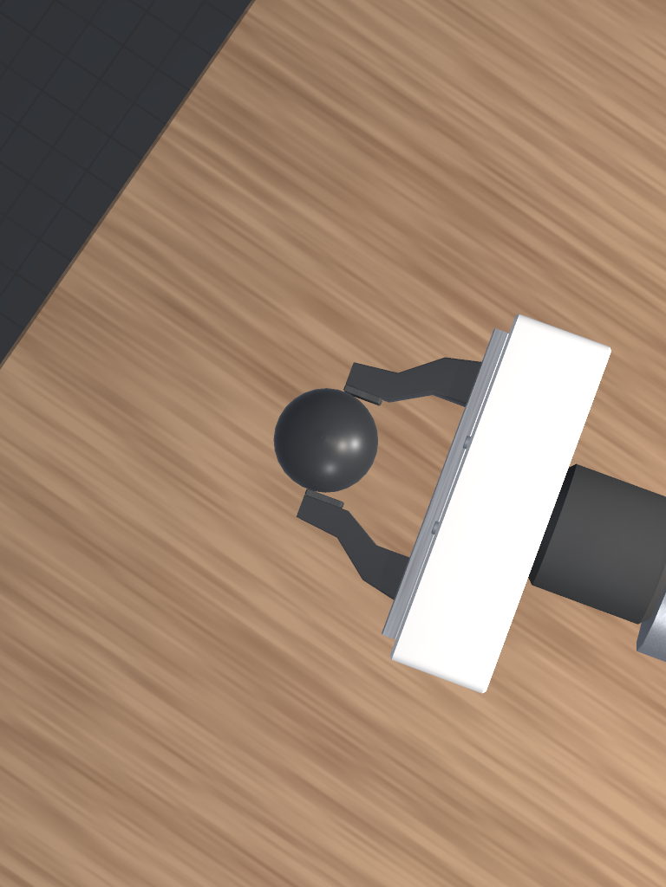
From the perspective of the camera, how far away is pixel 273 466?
1.20m

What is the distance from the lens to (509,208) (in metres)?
1.21

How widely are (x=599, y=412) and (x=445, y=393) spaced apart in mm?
317

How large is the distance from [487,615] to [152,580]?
0.35 metres

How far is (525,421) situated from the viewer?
88.1cm

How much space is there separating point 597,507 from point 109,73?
1146mm

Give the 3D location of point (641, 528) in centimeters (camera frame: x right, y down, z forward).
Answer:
(11.4, 3.1, 87.8)

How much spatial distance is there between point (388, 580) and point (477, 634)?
4.1 centimetres

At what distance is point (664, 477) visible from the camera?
3.935 feet

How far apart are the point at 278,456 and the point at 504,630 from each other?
108mm

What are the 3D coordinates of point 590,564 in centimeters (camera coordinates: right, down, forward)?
(9.5, 4.5, 87.9)

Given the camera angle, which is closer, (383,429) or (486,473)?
(486,473)

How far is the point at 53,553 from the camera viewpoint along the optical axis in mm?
1198

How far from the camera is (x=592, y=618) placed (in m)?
1.20

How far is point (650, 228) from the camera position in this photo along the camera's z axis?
3.954 ft

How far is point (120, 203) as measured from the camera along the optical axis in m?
1.21

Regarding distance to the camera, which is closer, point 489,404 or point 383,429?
point 489,404

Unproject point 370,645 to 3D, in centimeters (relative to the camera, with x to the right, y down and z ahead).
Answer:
(1.9, 10.2, 119.6)

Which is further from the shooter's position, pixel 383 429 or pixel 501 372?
pixel 383 429

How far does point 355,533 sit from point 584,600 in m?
0.09

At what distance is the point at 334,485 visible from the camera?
0.90 metres
